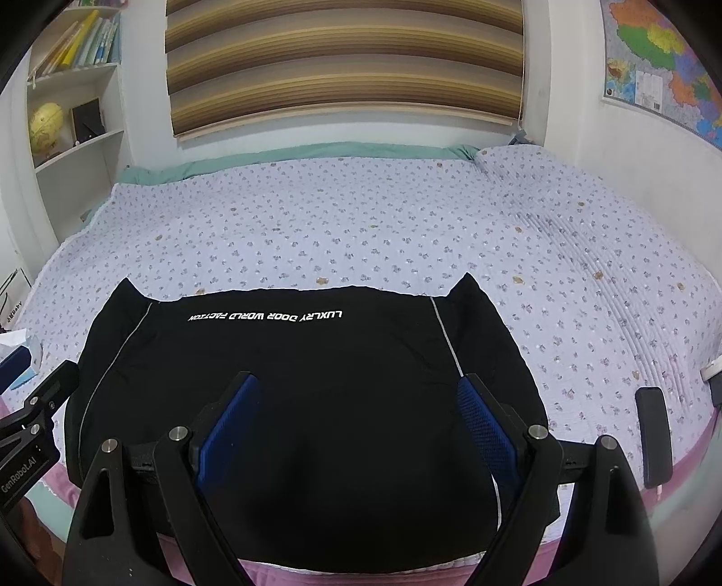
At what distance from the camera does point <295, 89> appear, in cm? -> It's roughly 69.8 cm from the lens.
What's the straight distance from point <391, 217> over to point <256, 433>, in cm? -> Straight line: 49.3 cm.
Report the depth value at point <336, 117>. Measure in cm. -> 77.5 cm, roughly.
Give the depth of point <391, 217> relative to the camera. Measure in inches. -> Maybe 22.1 in.
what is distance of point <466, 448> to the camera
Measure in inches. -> Depth: 6.4 in.
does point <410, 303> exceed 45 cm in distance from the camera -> No.
